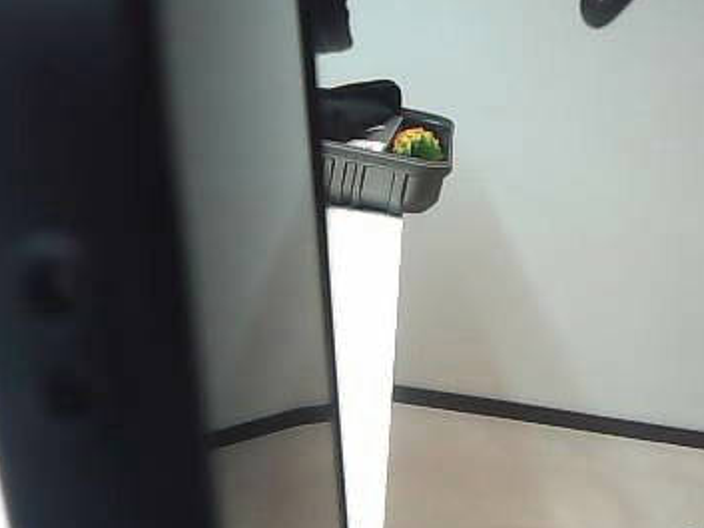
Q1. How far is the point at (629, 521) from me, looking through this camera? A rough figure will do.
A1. 203 centimeters

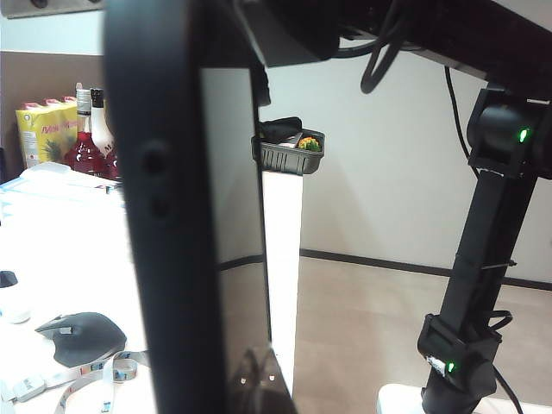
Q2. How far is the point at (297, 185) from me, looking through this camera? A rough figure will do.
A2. 136 centimeters

